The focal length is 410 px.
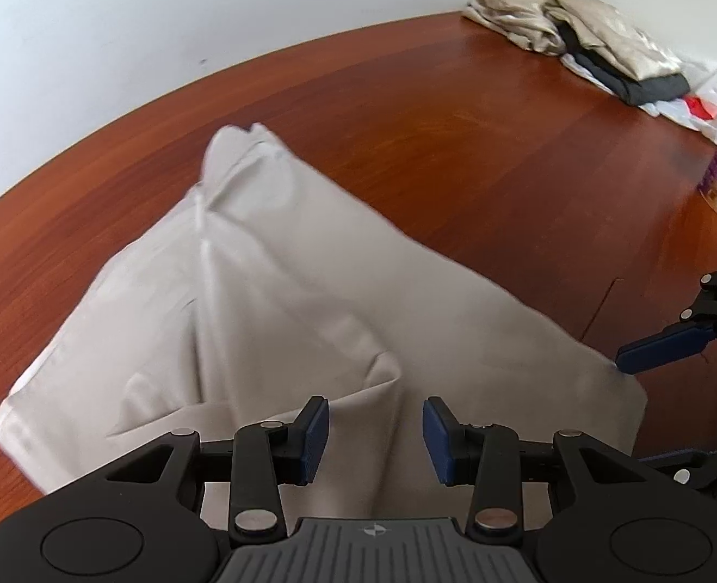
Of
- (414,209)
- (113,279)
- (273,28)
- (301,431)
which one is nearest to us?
(301,431)

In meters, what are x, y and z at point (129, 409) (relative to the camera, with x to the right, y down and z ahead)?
(-0.124, 0.061, 0.188)

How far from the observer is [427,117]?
1.214ft

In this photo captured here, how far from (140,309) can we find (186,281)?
1.35 inches

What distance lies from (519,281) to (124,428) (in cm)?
25.7

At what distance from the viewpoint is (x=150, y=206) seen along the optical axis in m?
0.278

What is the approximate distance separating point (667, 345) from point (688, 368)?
0.131 m

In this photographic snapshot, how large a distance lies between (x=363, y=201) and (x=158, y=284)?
15.3 centimetres

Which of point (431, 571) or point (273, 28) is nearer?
point (431, 571)

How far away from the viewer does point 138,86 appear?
0.343m

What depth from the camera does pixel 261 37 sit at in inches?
16.37

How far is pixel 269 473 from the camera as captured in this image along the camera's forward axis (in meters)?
0.075

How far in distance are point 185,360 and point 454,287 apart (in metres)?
0.160

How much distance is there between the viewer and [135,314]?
8.65 inches

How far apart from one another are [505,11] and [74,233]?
2.302ft

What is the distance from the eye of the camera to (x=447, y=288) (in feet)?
0.788

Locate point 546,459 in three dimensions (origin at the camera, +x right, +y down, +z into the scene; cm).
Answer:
(4.4, 3.9, 8.3)

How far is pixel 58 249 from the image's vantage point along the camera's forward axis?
25.1 centimetres

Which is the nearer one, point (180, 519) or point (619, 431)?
point (180, 519)

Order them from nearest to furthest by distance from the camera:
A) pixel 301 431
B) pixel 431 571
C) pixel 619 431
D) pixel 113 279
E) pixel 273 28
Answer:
1. pixel 431 571
2. pixel 301 431
3. pixel 619 431
4. pixel 113 279
5. pixel 273 28

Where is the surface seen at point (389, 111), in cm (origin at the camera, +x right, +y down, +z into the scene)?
(2.9, -17.5, 36.9)

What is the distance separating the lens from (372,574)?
4.8 centimetres

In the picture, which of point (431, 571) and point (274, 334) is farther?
point (274, 334)
